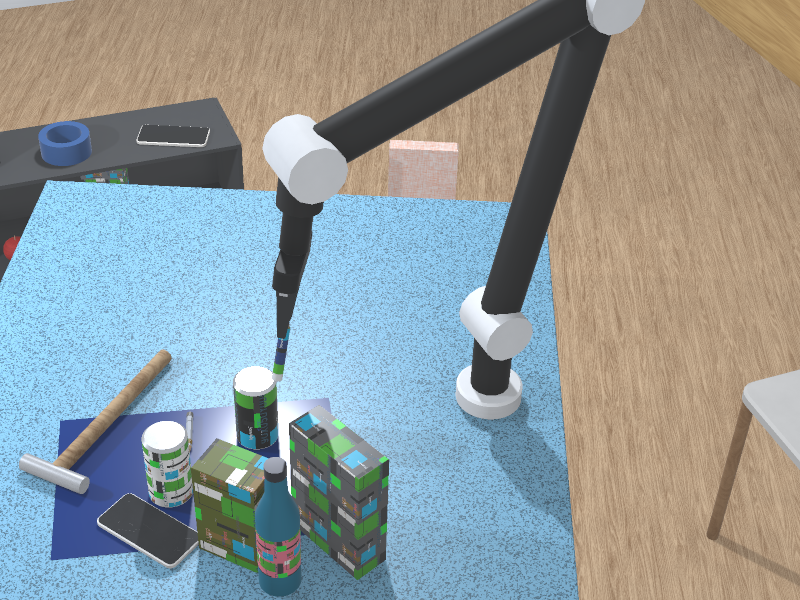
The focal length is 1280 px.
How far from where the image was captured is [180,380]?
6.965 feet

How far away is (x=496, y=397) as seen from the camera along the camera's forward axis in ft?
6.77

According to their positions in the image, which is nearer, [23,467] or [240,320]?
[23,467]

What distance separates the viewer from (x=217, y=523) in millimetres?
1789

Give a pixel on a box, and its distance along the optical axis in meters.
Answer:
[339, 490], 1.734 meters

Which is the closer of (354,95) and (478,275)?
(478,275)

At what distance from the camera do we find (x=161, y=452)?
1.83 m

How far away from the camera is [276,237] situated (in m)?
2.44

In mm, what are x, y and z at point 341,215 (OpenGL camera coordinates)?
(-114, 165, -2504)

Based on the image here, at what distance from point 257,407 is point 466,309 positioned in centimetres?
35.8

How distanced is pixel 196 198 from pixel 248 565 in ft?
3.09

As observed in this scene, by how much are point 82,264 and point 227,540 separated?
2.517 feet

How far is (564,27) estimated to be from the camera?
168.0 cm

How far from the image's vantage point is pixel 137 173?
10.201 ft

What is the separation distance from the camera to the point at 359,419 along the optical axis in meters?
2.06

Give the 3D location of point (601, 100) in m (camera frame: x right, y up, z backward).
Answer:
(0.715, 0.708, -4.552)

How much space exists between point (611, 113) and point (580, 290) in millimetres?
1026

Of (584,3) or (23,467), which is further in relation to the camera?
(23,467)
